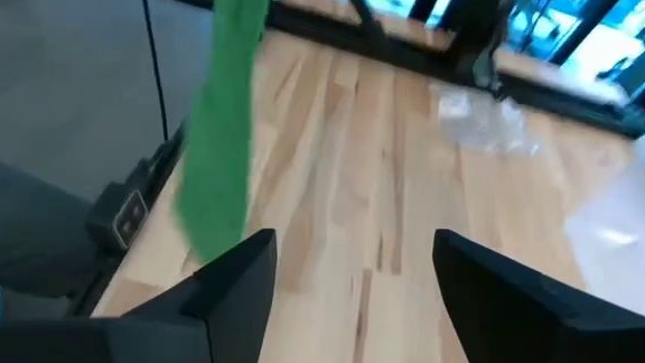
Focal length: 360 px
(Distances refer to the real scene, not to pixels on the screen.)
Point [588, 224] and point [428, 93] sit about 30.3 centimetres from each other.
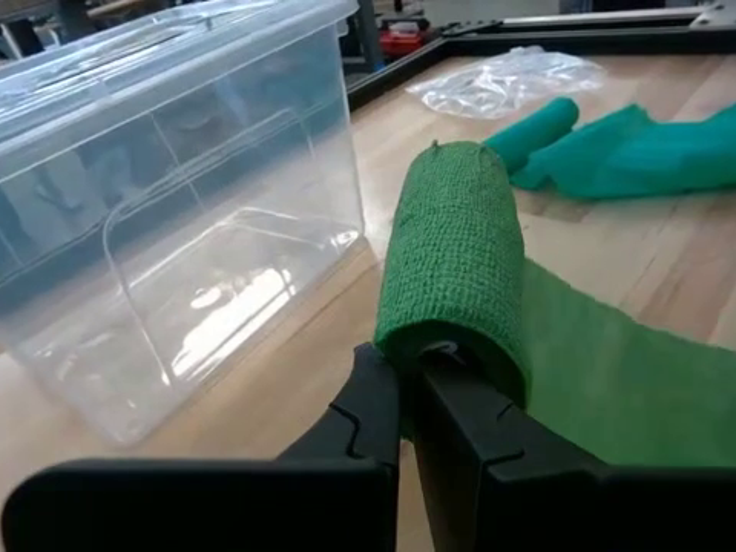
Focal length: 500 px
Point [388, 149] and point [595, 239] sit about 23.1 centimetres from each other.
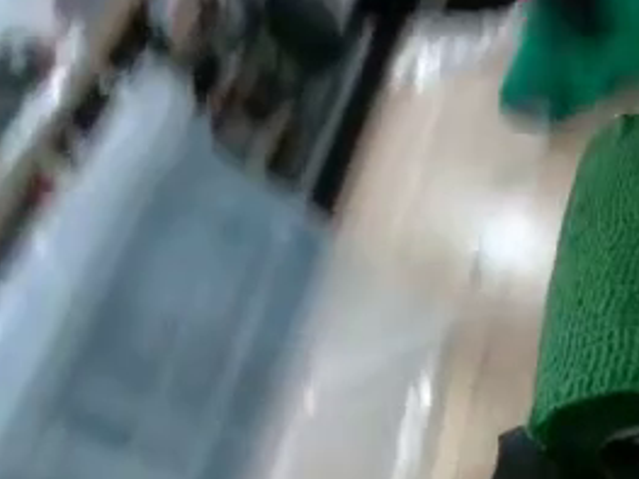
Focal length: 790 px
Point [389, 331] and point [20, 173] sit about 150.6 centimetres from each other.
